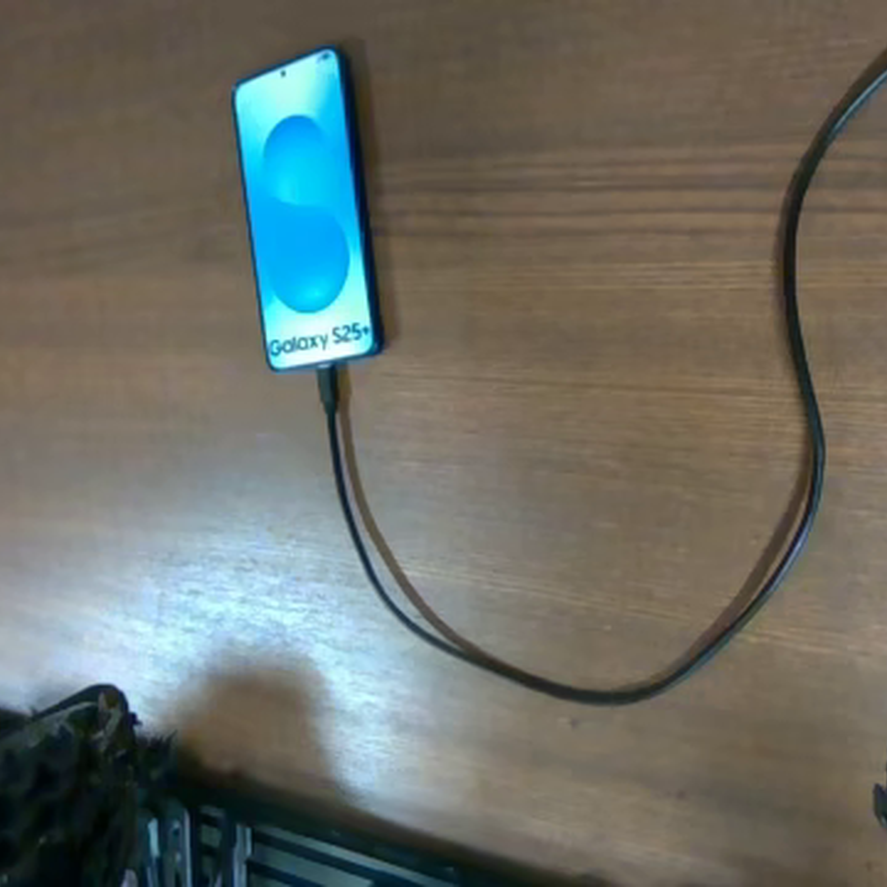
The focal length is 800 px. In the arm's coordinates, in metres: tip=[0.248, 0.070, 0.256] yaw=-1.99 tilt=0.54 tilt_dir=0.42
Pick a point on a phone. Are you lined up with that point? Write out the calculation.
Phone: pixel (294, 102)
Spot straight below the gripper: (787, 482)
Error right in the picture ≈ -0.252 m
Error up in the picture ≈ 0.188 m
Picture right, in the arm's axes = (cos(yaw), sin(yaw)) = (cos(-1.99), sin(-1.99)) = (-0.407, -0.913)
Picture up, in the arm's axes = (-sin(yaw), cos(yaw)) = (0.913, -0.407)
Move = error right * picture right + error up * picture up = -0.252 * (-0.407, -0.913) + 0.188 * (0.913, -0.407) = (0.274, 0.154) m
New position = tip + move = (0.248, 0.070) + (0.274, 0.154) = (0.522, 0.224) m
Distance to move = sqrt(0.274^2 + 0.154^2) = 0.314 m
Lined up (within 0.02 m)? 0.314 >= 0.02, so no
